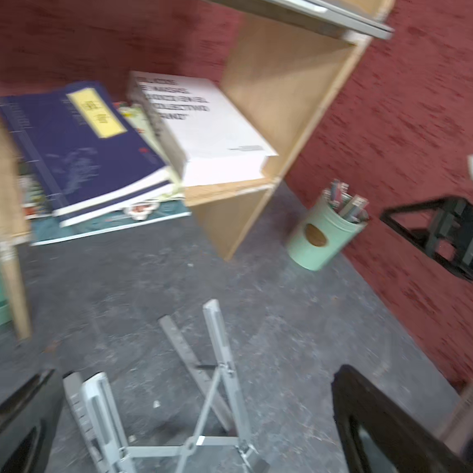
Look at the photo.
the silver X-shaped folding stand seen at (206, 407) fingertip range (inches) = 11.0
